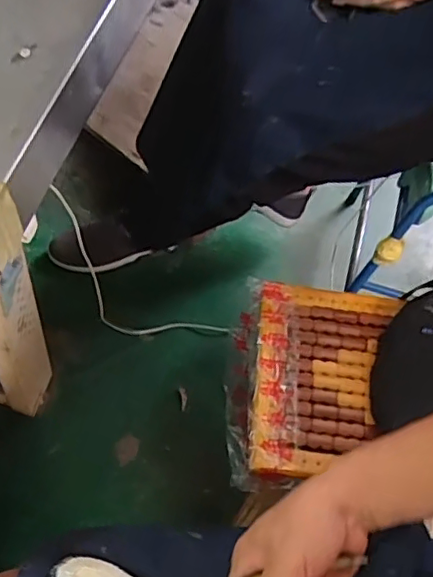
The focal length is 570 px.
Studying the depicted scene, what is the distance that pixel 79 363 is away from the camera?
1074 millimetres

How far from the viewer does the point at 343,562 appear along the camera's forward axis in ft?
1.291

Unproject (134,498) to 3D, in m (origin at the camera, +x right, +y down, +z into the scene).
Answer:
(-0.141, 0.367, 0.927)

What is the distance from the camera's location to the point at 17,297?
2.575 feet

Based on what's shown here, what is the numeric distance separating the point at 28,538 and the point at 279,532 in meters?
0.651

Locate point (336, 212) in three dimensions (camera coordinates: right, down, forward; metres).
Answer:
(0.254, -0.144, 1.369)

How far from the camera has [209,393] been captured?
1.076 meters

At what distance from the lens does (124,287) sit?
44.86 inches

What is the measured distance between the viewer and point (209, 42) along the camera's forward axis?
84.4cm

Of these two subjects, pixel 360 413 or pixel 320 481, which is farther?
pixel 360 413

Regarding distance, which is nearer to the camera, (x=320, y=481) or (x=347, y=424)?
(x=320, y=481)

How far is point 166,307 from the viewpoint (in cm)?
115.5

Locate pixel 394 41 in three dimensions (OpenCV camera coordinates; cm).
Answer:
(20.4, -27.6, 79.8)

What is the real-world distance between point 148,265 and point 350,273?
1.311 feet

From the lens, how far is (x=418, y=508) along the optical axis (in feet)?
1.304

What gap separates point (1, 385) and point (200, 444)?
1.205 feet

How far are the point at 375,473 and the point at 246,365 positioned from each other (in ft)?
1.076

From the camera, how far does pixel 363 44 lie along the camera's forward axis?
81.9cm

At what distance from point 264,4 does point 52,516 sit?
80.7 centimetres

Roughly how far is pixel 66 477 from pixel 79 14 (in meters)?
0.679
